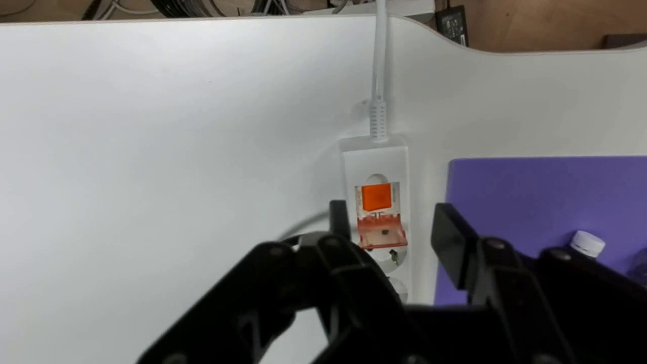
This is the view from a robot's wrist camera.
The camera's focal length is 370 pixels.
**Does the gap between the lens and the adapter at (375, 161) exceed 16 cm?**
yes

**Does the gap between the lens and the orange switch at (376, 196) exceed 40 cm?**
no

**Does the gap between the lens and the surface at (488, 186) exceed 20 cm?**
yes

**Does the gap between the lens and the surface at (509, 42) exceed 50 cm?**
yes

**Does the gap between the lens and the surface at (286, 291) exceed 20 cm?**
no

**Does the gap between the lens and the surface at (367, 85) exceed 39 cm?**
no

